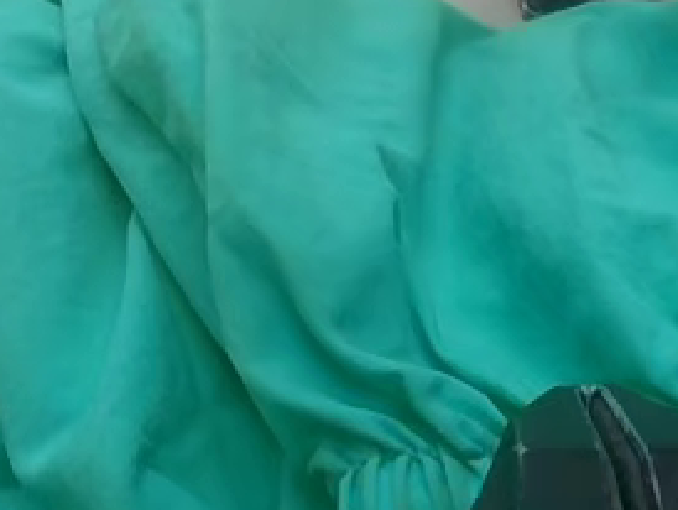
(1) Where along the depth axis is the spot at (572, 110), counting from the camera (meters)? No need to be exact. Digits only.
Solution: 0.13
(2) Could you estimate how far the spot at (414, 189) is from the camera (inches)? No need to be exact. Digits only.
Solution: 5
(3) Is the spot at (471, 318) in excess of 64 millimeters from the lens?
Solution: Yes
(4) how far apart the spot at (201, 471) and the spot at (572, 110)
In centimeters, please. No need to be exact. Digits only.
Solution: 7
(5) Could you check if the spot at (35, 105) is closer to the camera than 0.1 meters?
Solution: No
